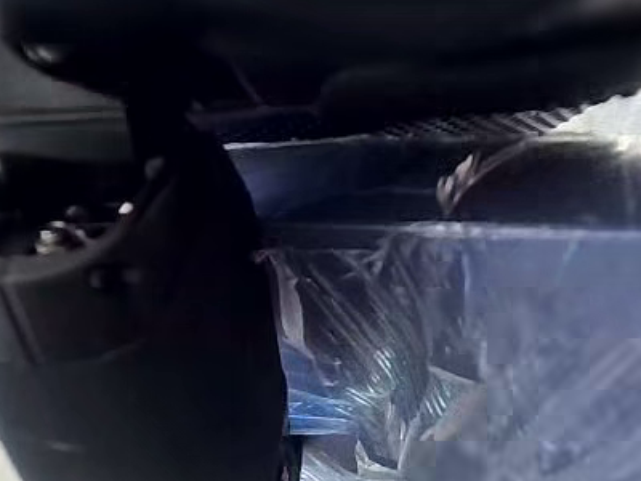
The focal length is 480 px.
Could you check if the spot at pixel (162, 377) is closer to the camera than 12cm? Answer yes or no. yes
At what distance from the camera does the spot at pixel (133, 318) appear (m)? I'd say 0.050m.
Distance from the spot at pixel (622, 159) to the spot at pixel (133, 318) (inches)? About 2.9in apart.
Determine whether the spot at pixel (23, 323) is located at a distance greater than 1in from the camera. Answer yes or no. yes
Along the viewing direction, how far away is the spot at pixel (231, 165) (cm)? The depth is 6.8cm.
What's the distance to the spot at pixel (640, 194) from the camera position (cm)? It's 6.8cm away.
